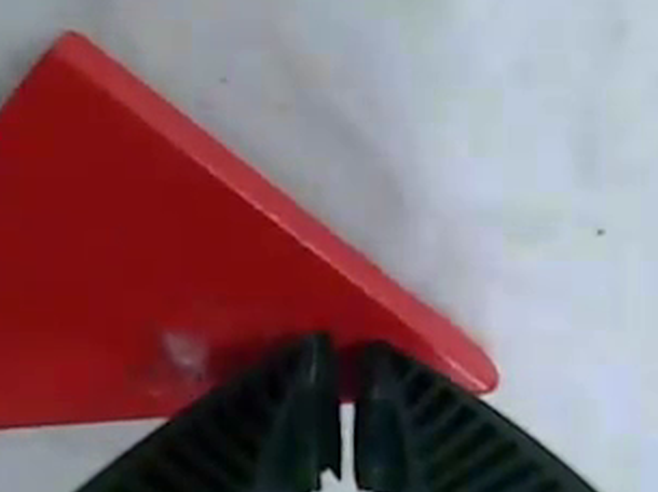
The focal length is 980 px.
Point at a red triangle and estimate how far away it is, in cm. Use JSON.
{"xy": [102, 260], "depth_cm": 12.3}
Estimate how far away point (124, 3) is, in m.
0.122
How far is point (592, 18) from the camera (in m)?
0.124
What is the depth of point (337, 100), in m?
0.126
